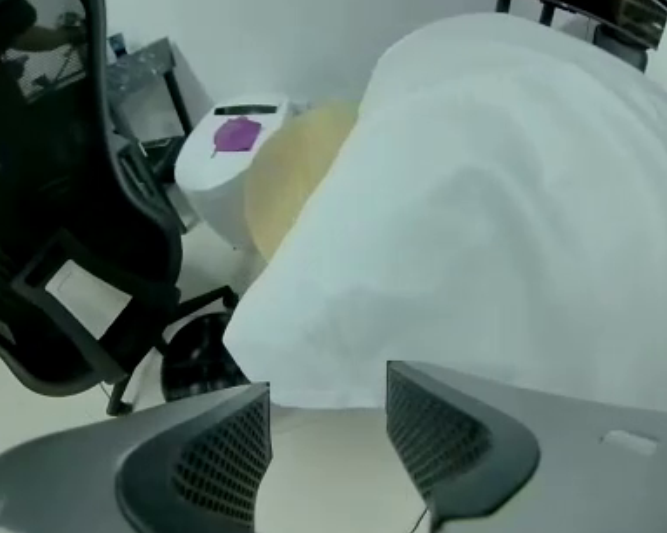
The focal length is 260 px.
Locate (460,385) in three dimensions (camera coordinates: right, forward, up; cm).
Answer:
(3.9, 7.5, -3.7)

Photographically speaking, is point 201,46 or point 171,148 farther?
point 171,148

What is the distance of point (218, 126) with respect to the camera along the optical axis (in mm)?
906

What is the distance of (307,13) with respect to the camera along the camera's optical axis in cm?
79.1

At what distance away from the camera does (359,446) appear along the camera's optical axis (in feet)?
2.43

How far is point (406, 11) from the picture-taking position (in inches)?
30.72

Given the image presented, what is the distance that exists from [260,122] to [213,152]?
0.22m

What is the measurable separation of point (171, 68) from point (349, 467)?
1723 mm

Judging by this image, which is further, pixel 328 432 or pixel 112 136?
pixel 328 432

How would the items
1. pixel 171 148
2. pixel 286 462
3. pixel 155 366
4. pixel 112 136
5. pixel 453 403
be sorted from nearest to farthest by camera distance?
1. pixel 453 403
2. pixel 112 136
3. pixel 286 462
4. pixel 155 366
5. pixel 171 148

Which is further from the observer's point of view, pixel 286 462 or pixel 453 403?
pixel 286 462

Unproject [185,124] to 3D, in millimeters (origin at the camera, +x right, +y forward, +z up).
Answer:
(-773, 1137, 728)

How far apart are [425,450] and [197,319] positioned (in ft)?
2.73

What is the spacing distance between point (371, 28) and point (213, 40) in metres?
0.70

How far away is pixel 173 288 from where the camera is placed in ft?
1.71

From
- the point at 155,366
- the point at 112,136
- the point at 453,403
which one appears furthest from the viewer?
the point at 155,366

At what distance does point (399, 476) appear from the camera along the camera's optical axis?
0.68 metres

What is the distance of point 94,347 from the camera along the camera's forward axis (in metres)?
0.37

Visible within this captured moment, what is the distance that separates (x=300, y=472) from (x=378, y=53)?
161.4 cm

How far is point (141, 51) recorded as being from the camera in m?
0.68

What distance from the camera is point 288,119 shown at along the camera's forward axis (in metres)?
0.98

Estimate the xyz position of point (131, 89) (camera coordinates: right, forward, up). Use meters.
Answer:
(-0.742, 0.686, 0.633)

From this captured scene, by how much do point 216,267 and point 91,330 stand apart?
78.0cm
